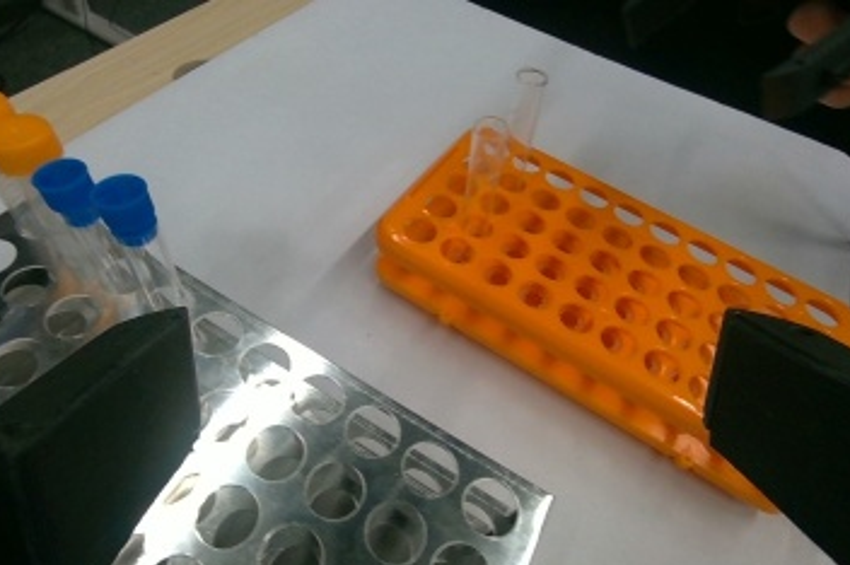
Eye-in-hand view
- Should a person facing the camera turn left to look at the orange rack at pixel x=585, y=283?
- Yes
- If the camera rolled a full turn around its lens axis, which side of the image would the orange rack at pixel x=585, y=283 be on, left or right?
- Right
